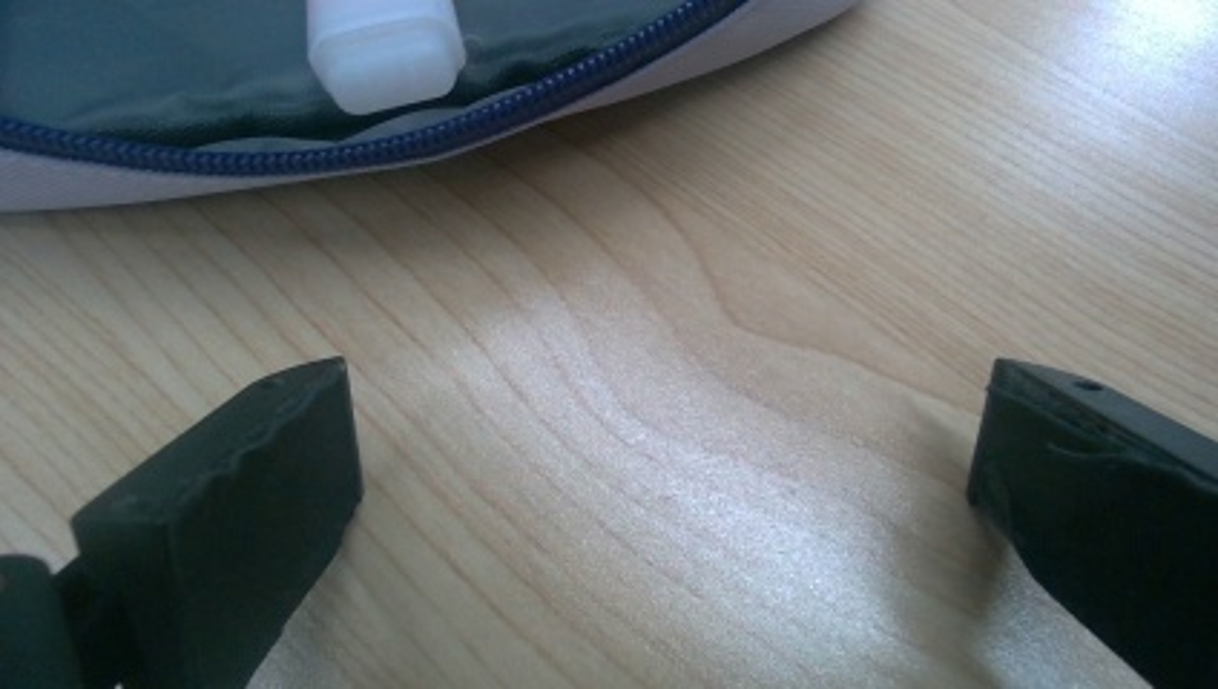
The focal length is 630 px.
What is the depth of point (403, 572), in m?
0.091
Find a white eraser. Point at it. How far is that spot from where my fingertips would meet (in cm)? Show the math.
Where the fingertips would meet: at (657, 380), depth ≈ 11.2 cm
White eraser: at (386, 47), depth ≈ 10.2 cm
Forward = object depth − fingertip depth = 10.2 − 11.2 = -1.0 cm
Right of the fingertips ≈ -4.5 cm
Down from the fingertips ≈ -5.5 cm
Straight-line distance = √(forward² + right² + down²) = √((-1.0)² + (-4.5)² + (-5.5)²) = 7.2 cm
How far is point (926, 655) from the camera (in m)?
0.086
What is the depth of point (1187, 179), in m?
0.124
